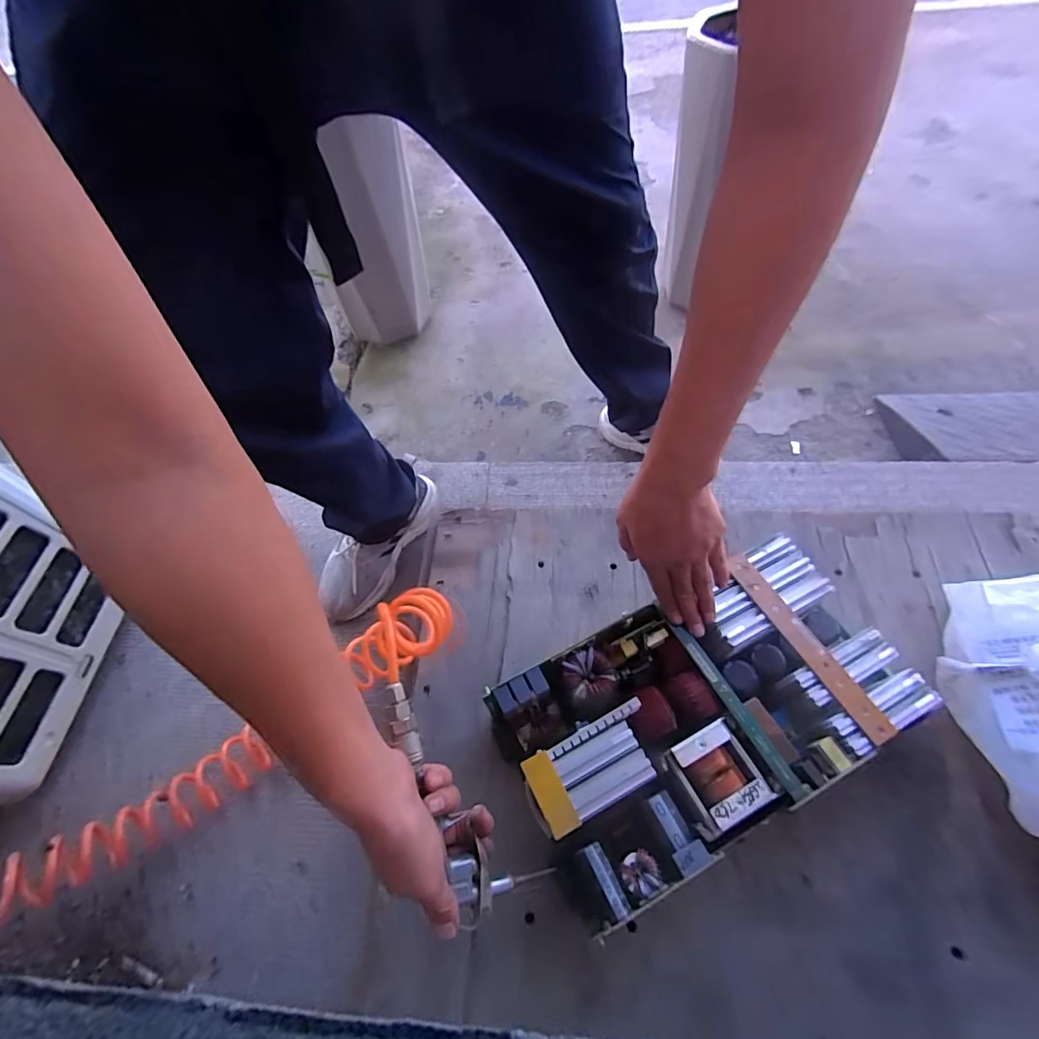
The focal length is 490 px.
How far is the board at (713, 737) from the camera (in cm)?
49.0
